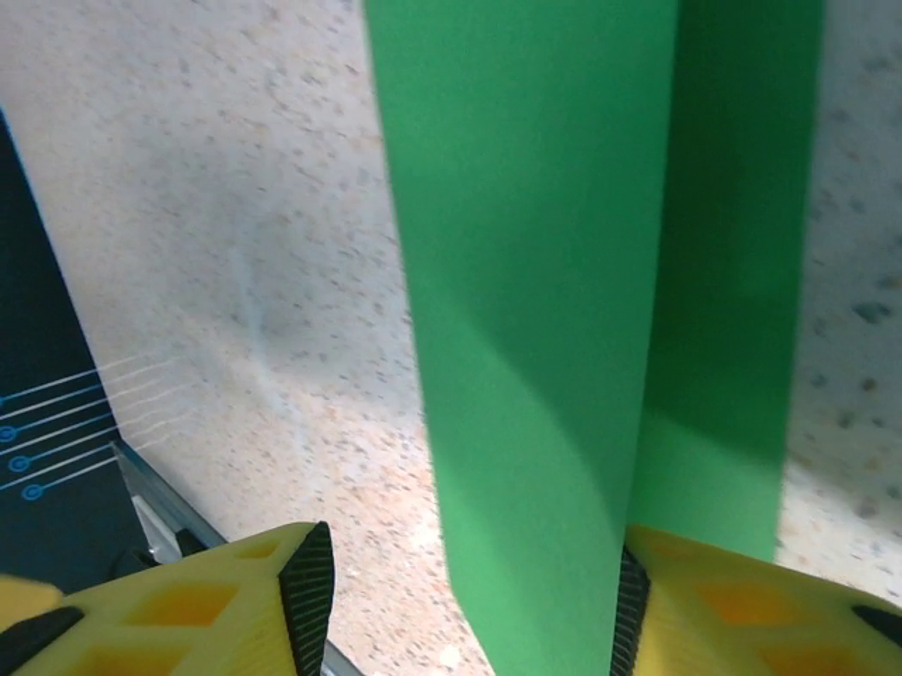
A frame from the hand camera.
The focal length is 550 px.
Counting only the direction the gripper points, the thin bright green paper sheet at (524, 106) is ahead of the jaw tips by 2.1 inches.
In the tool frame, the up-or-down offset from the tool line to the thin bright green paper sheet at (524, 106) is 2.6 inches up.
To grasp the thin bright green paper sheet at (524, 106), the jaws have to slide right.
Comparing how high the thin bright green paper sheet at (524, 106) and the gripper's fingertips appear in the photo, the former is higher.
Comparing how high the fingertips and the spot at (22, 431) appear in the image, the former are lower.
